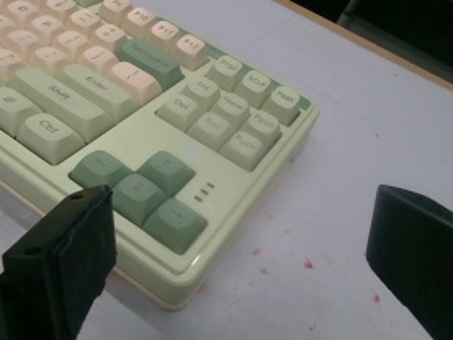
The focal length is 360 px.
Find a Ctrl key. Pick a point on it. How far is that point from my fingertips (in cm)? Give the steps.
Where the fingertips would meet: pixel (241, 216), depth ≈ 11.2 cm
Ctrl key: pixel (49, 138), depth ≈ 14.7 cm
Forward = object depth - fingertip depth = 14.7 - 11.2 = 3.5 cm
Right of the fingertips ≈ -7.6 cm
Down from the fingertips ≈ -3.1 cm
Total distance = √(forward² + right² + down²) = √(3.5² + (-7.6)² + (-3.1)²) = 8.9 cm
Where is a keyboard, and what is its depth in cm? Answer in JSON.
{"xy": [82, 95], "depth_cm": 17.2}
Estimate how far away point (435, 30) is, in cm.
138.5
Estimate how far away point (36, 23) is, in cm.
19.5
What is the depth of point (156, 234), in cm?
13.6
